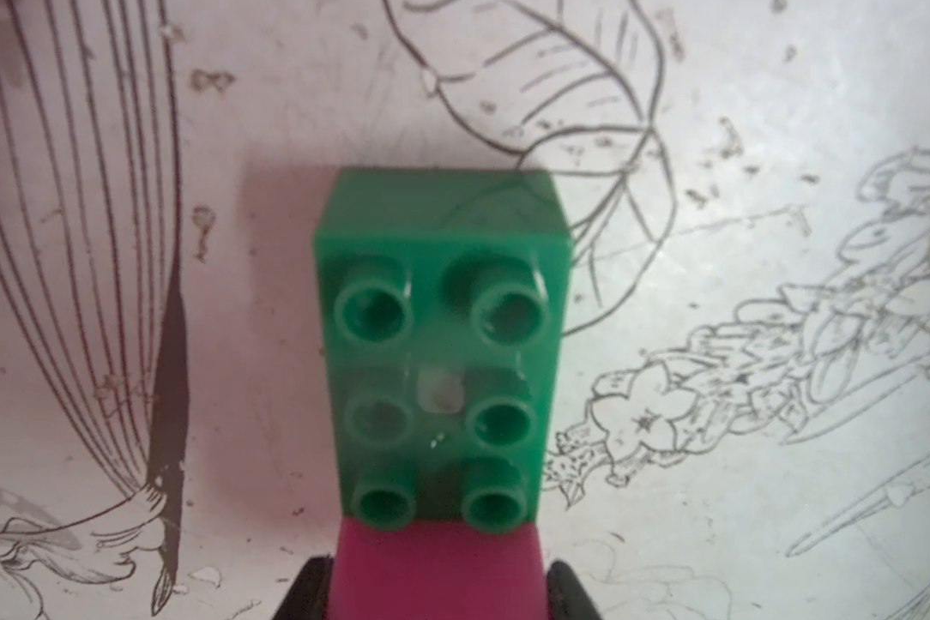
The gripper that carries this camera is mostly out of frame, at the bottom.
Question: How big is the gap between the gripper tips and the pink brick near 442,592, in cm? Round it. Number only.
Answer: 1

